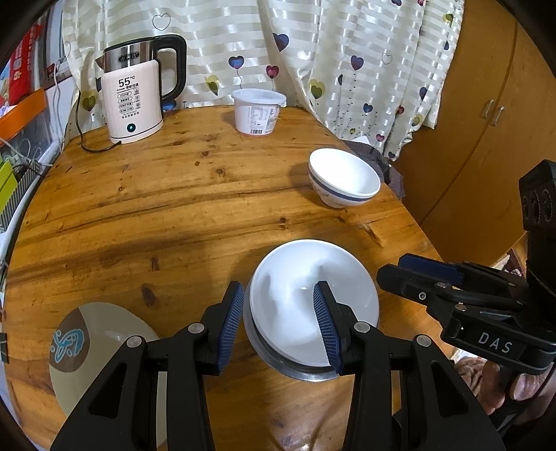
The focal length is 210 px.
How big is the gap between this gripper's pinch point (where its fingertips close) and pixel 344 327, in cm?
6.0

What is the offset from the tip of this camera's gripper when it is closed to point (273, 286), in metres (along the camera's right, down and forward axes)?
(-0.002, 0.010, 0.047)

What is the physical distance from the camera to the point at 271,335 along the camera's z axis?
0.485 ft

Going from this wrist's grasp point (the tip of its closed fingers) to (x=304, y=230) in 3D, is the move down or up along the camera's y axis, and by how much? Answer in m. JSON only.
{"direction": "up", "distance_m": 0.037}

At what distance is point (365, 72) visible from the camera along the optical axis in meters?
0.620

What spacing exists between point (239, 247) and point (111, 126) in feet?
1.374

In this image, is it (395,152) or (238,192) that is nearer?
(238,192)

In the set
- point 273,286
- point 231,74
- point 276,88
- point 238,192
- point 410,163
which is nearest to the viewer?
point 273,286

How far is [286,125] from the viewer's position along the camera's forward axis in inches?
19.78

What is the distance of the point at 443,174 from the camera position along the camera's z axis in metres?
0.718

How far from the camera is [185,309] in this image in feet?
0.634

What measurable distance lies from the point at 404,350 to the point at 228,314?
0.252 ft

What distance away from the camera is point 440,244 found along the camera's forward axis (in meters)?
0.812

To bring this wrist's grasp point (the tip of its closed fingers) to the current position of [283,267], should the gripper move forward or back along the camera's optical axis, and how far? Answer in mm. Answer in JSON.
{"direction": "forward", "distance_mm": 55}

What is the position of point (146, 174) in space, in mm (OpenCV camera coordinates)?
(-221, -99, 305)

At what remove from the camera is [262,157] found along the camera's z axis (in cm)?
38.0

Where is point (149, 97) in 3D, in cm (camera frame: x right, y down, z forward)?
(-27.0, -28.9, 32.7)

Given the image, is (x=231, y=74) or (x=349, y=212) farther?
(x=231, y=74)

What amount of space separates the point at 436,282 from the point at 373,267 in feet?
0.551

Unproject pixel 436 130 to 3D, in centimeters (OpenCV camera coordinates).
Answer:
(72.7, -46.6, 68.0)

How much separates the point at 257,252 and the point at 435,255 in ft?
1.020

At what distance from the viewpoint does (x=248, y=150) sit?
15.29 inches

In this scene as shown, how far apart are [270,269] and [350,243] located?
0.502 ft

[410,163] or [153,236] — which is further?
[410,163]

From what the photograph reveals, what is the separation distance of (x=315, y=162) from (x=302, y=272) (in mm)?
178

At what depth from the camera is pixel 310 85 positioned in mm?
617

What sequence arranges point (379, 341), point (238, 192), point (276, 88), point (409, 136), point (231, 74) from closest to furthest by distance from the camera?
1. point (379, 341)
2. point (238, 192)
3. point (231, 74)
4. point (276, 88)
5. point (409, 136)
